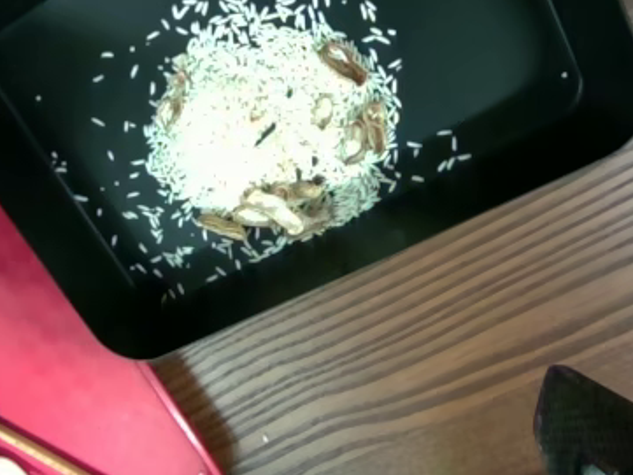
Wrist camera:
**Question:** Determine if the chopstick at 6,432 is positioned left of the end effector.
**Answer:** yes

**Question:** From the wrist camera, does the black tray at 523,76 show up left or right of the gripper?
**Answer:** right

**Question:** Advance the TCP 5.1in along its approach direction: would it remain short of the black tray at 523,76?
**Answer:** yes

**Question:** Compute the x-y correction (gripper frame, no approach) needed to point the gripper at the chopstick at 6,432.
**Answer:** left by 6.5in, then down by 8.7in

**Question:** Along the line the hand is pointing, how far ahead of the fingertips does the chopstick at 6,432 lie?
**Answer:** approximately 7.4in

